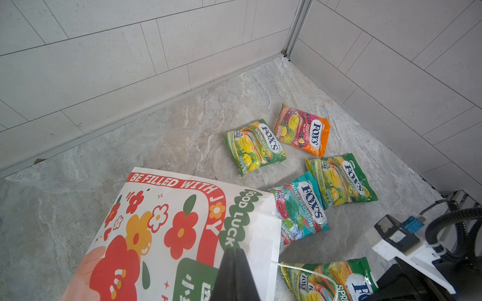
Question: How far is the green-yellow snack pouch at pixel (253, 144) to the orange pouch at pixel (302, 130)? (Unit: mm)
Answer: 163 mm

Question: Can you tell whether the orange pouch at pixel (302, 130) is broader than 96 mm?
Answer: Yes

